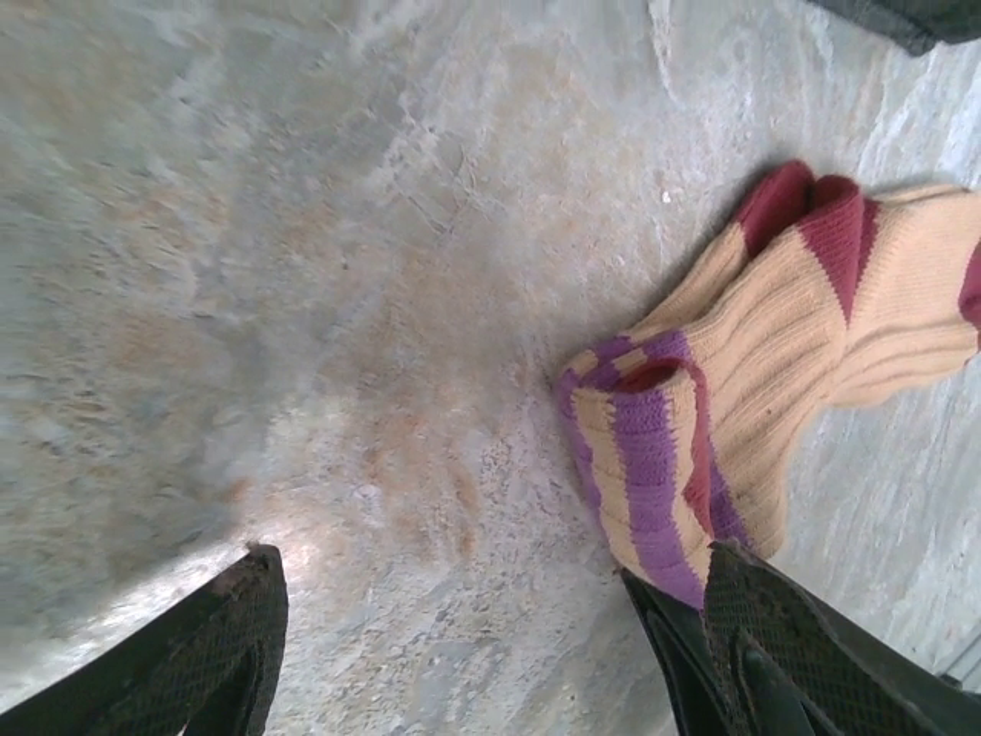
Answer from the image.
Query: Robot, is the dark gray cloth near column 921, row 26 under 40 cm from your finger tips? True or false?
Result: True.
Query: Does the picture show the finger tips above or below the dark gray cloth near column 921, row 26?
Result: Below.
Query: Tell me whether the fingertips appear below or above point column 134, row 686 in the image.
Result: Above.
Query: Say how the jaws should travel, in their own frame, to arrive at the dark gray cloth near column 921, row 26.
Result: 14.7 cm right, 8.4 cm up, 16.8 cm forward.
